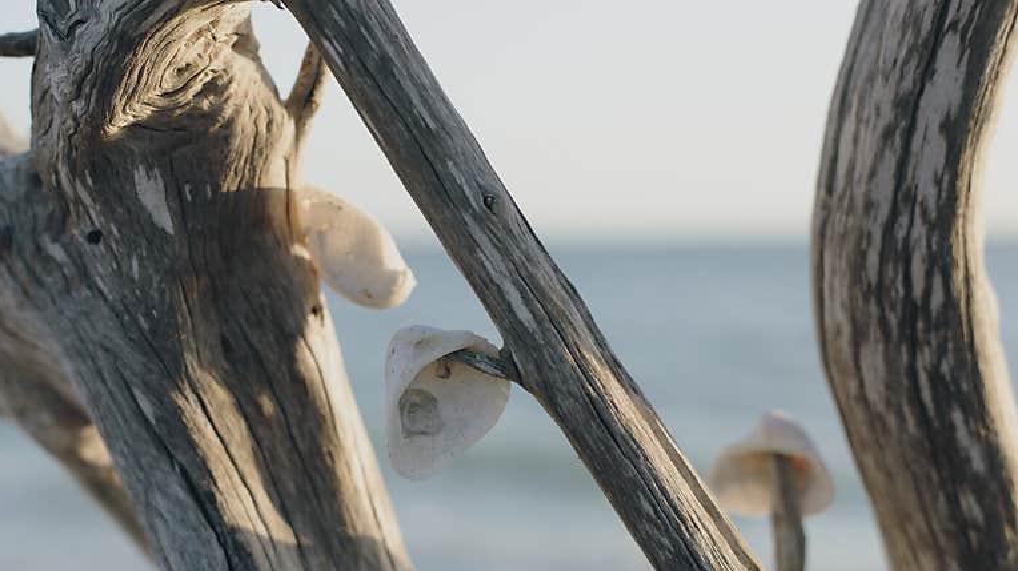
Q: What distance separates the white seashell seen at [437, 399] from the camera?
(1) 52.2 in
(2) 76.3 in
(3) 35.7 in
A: (3) 35.7 in
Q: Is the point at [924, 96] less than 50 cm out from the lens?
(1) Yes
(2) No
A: (2) No
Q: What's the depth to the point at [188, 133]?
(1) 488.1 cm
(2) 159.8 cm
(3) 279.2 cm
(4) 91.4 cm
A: (4) 91.4 cm
